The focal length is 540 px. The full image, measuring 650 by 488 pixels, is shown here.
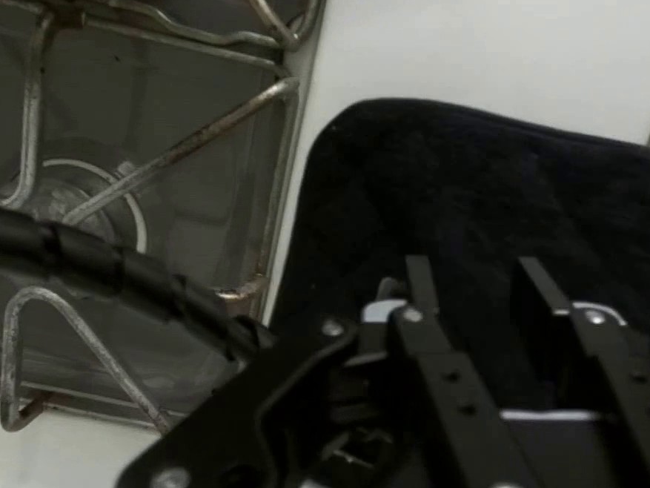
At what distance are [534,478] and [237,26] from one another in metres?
0.252

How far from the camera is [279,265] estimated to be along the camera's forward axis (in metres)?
0.291

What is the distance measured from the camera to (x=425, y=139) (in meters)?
0.225

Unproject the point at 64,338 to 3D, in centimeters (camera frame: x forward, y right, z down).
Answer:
(32.2, -14.6, 5.3)

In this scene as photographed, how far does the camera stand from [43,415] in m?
0.332

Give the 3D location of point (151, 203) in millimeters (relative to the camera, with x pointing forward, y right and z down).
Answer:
(304, -93, -22)

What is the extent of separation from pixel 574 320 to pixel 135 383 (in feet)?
0.737

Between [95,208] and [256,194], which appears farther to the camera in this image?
[256,194]

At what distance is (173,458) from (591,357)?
0.077 meters

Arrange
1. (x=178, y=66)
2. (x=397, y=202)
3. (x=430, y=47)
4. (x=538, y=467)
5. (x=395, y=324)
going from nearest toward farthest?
(x=538, y=467)
(x=395, y=324)
(x=397, y=202)
(x=430, y=47)
(x=178, y=66)

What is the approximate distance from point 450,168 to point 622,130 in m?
0.101

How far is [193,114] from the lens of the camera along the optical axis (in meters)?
0.282

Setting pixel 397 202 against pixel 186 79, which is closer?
pixel 397 202

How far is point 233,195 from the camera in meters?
0.295

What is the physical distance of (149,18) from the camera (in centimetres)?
25.8

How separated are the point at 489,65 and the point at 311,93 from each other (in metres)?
0.085

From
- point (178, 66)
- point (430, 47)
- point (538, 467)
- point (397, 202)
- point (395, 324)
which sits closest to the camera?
point (538, 467)

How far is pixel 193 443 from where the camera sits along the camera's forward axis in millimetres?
88

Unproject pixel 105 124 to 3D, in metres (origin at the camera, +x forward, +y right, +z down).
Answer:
(0.292, -0.113, -0.062)

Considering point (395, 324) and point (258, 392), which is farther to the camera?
point (395, 324)

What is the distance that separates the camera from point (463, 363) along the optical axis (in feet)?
0.328

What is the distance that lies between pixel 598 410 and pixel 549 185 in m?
0.140

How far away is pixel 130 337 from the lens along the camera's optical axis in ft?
1.067
